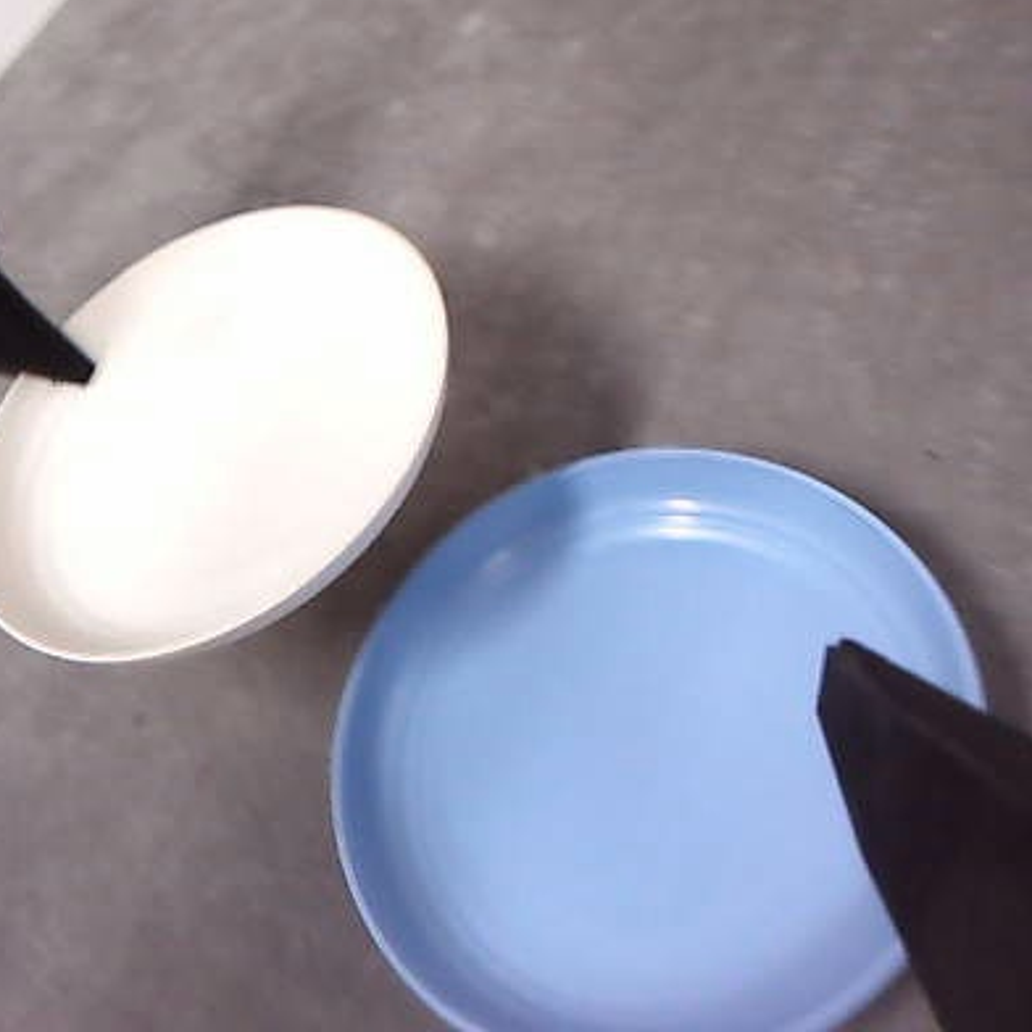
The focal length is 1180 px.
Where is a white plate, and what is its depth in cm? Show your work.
Location: (156, 506)
Opposite edges: (13, 637), (407, 242)
Size in the image = √((407 − 13)² + (637 − 242)²) = 558 px
Actual size ≈ 18.7 cm
Depth = focal length × actual size / size in the image = 1180 × 18.7 / 558 = 39.5 cm
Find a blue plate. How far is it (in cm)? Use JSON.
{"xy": [593, 833], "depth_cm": 36.7}
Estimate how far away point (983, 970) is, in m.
0.095
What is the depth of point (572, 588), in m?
0.418
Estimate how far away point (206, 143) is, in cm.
71.8
